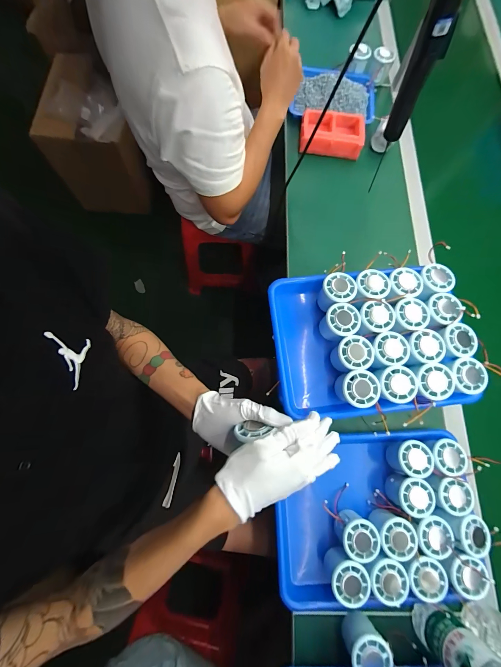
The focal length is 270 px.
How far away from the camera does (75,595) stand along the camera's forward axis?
0.292m

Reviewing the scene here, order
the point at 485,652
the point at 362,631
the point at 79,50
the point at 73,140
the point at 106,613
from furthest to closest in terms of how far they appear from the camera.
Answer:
the point at 79,50, the point at 73,140, the point at 362,631, the point at 485,652, the point at 106,613

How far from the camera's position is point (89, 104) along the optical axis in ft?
3.725

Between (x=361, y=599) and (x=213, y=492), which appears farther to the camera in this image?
(x=361, y=599)

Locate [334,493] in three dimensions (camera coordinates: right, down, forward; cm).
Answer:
(15.3, 29.1, 48.7)

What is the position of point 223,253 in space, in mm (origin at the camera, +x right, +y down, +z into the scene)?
(-111, -332, 1133)

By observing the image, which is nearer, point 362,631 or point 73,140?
point 362,631

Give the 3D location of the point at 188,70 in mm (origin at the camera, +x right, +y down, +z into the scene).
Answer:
(-98, -417, 434)

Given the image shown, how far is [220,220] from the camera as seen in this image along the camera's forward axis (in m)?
0.694

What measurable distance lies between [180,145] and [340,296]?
0.414 meters

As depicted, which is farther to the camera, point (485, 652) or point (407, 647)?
point (407, 647)

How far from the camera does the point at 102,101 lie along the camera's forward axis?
44.87 inches

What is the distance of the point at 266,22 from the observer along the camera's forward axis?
0.682 m

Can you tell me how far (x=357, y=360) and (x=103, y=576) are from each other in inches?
16.57

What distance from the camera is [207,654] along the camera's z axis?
2.077 feet

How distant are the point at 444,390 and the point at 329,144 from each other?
1.979 ft

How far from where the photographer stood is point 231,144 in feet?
1.801

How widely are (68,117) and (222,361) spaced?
48.09 inches

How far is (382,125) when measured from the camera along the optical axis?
0.636m

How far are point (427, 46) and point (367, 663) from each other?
0.873 meters

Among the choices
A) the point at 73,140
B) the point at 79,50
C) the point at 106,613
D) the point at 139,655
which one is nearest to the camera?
the point at 106,613

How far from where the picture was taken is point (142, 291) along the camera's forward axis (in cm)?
138.9
